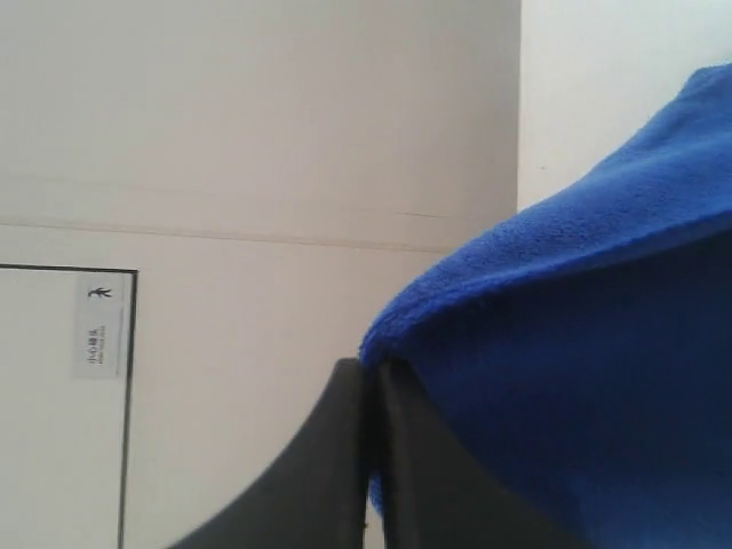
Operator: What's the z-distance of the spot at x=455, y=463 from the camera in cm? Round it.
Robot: 8 cm
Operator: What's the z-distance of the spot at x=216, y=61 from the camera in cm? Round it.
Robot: 79 cm
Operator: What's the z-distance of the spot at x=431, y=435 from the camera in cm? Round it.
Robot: 8 cm
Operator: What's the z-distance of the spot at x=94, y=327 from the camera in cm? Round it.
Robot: 74 cm
